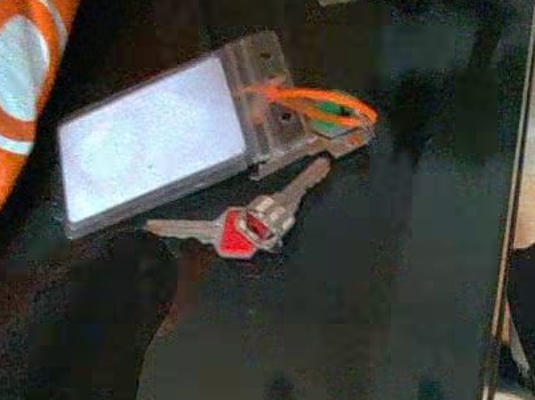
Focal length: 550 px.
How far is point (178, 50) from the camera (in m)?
0.251
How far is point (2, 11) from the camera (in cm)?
20.3
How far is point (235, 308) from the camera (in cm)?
20.5
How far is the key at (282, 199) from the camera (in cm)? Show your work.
Real size ≈ 3.7 cm
Edges: (251, 240), (307, 167)
Size in the image = sqrt((307 - 251)^2 + (240 - 167)^2) = 92 px
Distance = focal length * real size / size in the image = 550 * 3.7 / 92 = 22.1 cm
